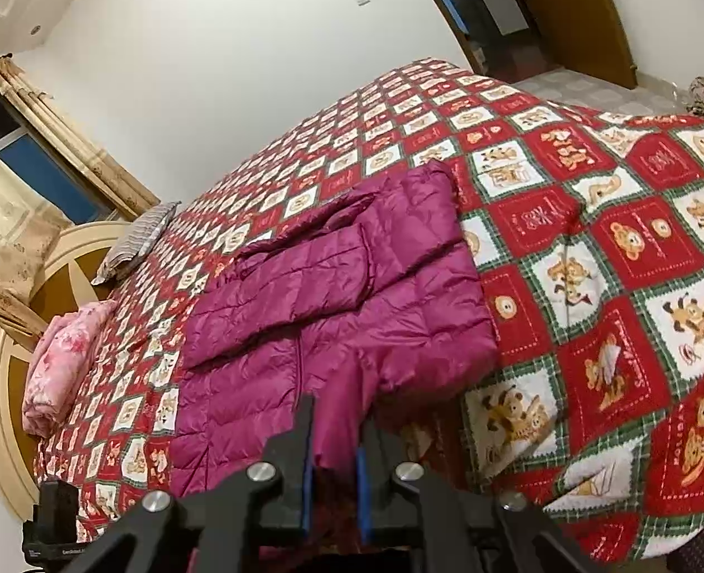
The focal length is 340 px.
### For this image, determine the depth of the grey striped pillow at (138, 240). Answer in m. Format: JSON
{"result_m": 1.541}

### Estimate the distance from the camera to the bed at (618, 229). Answer in m. Format: JSON
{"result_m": 0.235}

### Give me the depth of the pink rolled quilt at (59, 357). Answer in m. Format: JSON
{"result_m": 0.877}

### i need the depth for the spot at pixel (217, 186)
Answer in m. Format: JSON
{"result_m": 1.567}

### What's the range from the camera to the spot at pixel (574, 527)? Answer in m. Format: JSON
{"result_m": 0.146}

### How much is the distance from the bed at (618, 229) to the pink rolled quilt at (59, 357)? Answer in m. Format: JSON
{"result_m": 1.458}

### Depth estimate for the spot at pixel (124, 428), please. Answer in m. Format: JSON
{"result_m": 0.494}

### Range to the spot at pixel (399, 275)? Answer in m. Format: JSON
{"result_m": 0.343}

